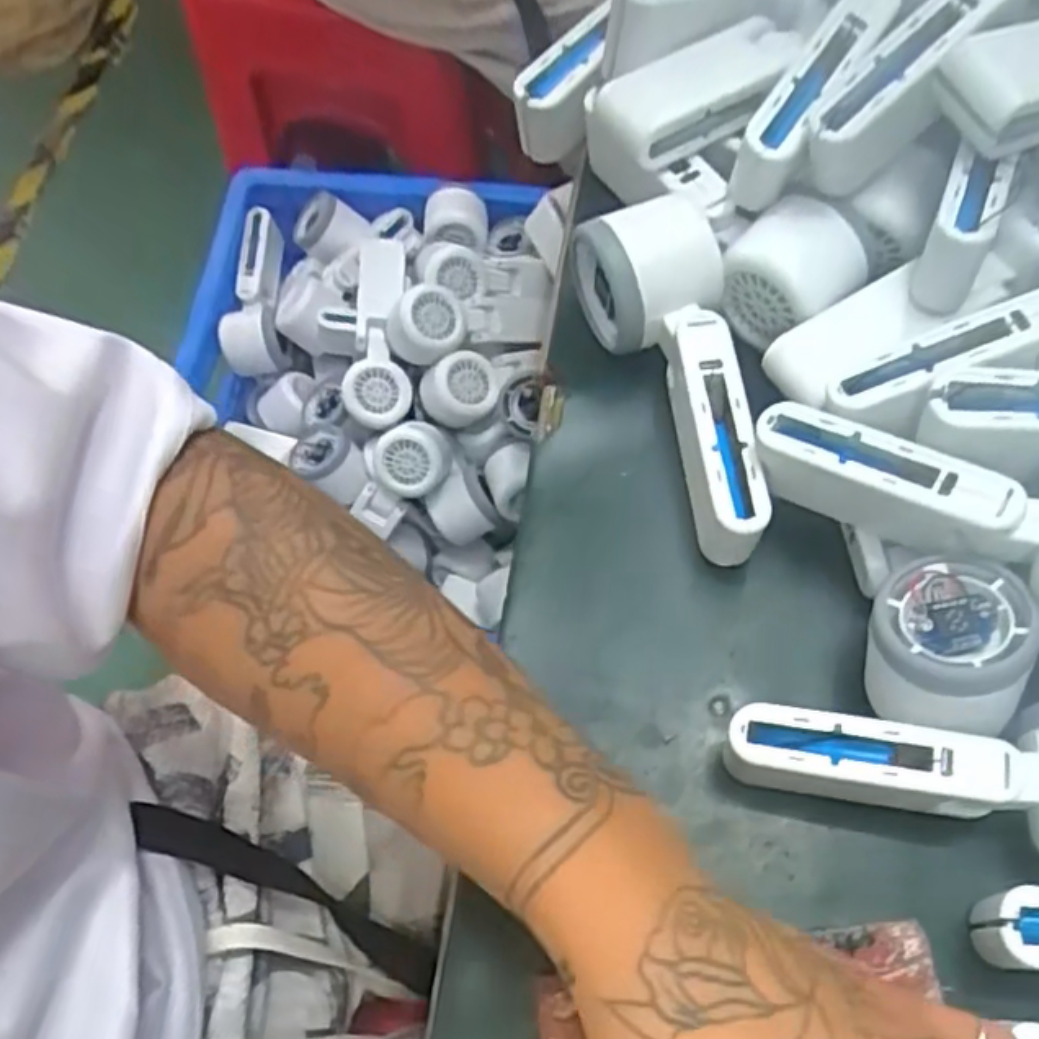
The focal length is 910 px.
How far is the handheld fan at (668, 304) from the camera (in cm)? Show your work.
Opposite edges: (625, 206), (746, 561)
Physical span ≈ 16.3 cm
Apparent span = √((746 − 625)² + (561 − 206)²) = 375 px
Distance = focal length × physical span / apparent span = 910 × 16.3 / 375 = 39.6 cm
